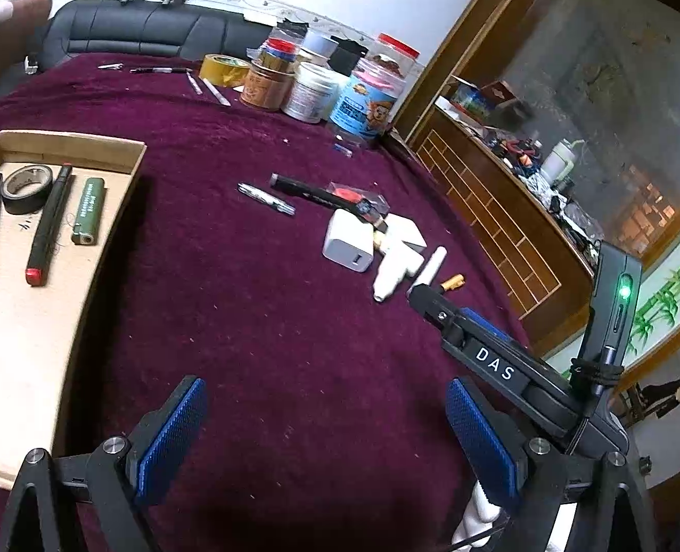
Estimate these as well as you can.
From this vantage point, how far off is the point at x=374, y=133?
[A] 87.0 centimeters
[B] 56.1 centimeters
B
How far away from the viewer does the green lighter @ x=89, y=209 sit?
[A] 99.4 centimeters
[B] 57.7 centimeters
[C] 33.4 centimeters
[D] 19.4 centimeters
D
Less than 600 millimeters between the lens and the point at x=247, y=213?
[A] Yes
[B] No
A
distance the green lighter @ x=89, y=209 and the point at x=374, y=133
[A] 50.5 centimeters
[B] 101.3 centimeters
A
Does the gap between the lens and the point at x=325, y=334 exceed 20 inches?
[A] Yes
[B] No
B
